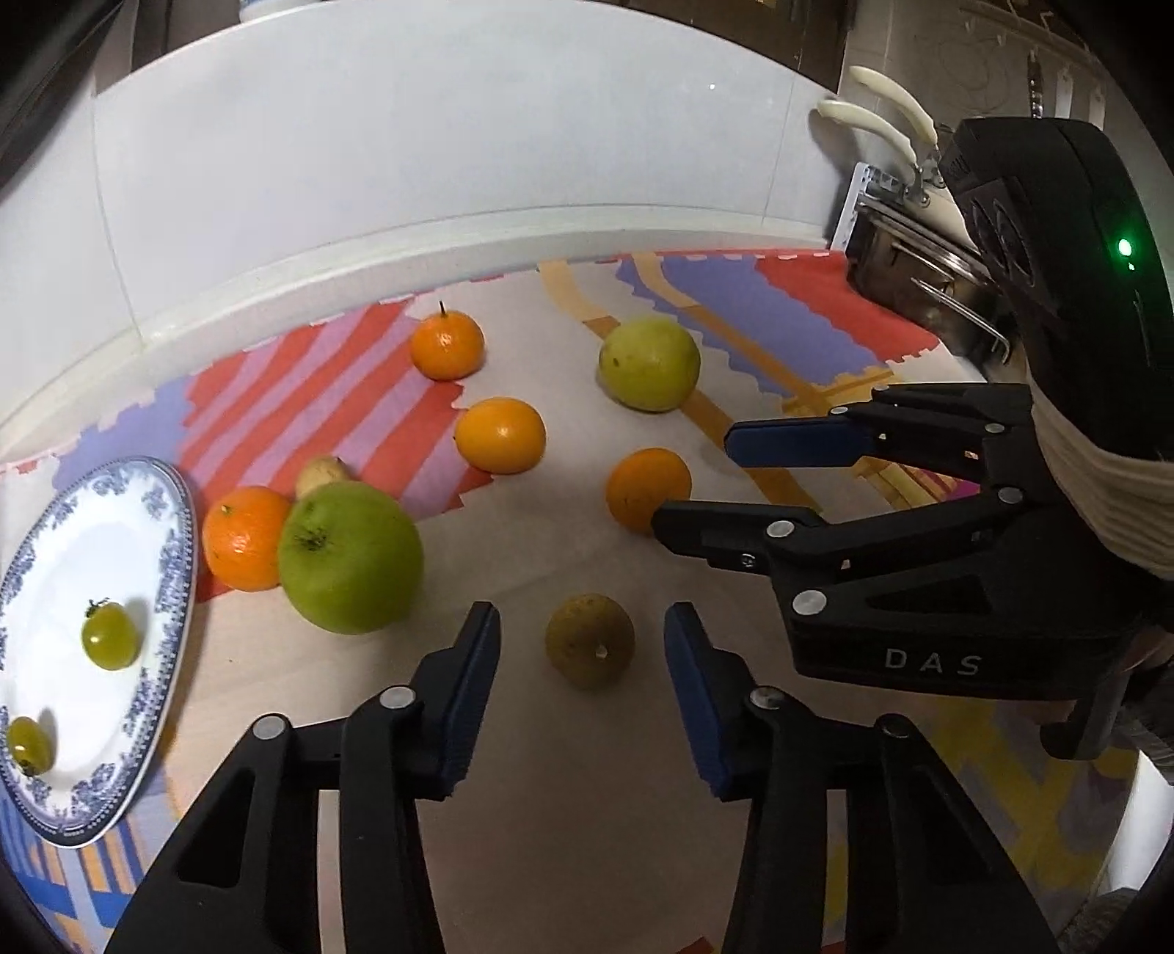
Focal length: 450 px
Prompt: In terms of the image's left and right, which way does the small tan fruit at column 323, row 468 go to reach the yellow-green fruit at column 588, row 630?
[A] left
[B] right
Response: [B] right

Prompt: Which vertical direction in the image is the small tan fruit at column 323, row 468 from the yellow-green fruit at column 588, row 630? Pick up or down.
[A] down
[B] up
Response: [B] up

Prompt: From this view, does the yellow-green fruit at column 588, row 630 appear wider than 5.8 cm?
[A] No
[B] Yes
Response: [A] No

